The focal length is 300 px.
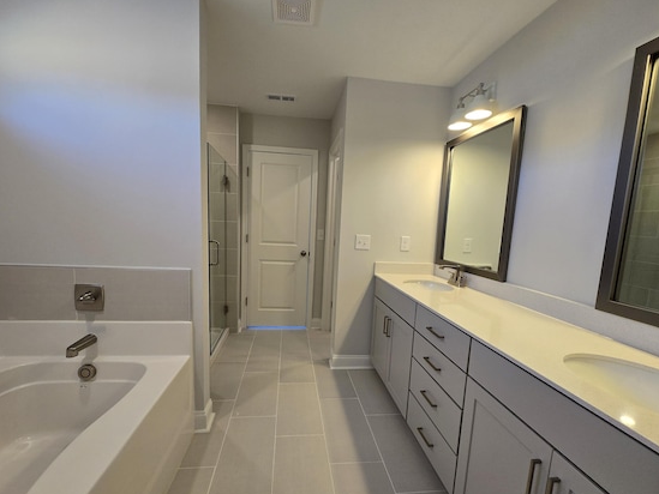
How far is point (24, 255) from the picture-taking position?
151 centimetres

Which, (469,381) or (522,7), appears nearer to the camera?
(469,381)

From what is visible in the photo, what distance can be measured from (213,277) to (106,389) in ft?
4.41

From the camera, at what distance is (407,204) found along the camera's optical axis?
2491 mm

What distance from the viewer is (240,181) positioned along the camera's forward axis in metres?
3.25

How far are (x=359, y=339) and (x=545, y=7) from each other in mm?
2409

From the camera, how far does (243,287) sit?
11.1 ft

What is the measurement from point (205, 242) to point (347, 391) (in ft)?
4.90

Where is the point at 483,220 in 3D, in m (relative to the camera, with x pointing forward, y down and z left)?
(2.03, -0.18, -1.03)

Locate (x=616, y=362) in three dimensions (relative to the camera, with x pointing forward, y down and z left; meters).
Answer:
(1.01, 0.40, -0.97)

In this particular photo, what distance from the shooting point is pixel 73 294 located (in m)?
1.54

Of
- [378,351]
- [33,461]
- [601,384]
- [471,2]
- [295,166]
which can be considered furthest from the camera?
[295,166]

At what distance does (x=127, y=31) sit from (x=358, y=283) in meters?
2.11

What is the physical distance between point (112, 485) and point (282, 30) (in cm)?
229

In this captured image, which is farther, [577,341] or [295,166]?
[295,166]

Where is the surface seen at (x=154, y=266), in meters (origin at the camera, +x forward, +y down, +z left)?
(1.60, 0.11, 0.96)

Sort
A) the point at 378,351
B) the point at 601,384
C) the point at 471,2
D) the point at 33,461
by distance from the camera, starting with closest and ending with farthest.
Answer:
the point at 601,384
the point at 33,461
the point at 471,2
the point at 378,351

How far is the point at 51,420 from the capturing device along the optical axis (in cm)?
141

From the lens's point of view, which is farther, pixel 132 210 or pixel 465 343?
pixel 132 210

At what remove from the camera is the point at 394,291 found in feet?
6.78

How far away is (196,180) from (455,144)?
73.9 inches

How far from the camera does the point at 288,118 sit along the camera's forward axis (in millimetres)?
3296

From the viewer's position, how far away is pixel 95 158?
1.52m
